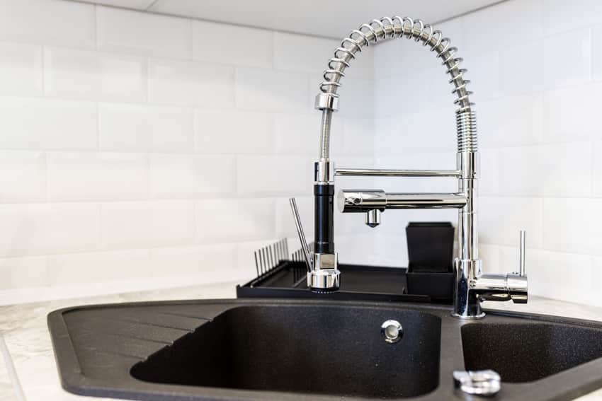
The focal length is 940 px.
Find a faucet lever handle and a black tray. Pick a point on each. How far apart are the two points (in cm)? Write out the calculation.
Faucet lever handle: at (301, 234), depth: about 159.3 cm
Black tray: at (349, 283), depth: about 176.7 cm
Offset across the image: about 13.4 cm
Depth offset = 176.7 - 159.3 = 17.4 cm
Distance = sqrt(offset across the image^2 + depth offset^2) = sqrt(13.4^2 + 17.4^2) = 22.0 cm
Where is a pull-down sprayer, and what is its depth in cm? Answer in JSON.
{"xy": [384, 201], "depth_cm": 145.5}
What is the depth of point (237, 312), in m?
1.596
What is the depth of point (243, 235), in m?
2.014
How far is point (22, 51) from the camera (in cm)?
175.8
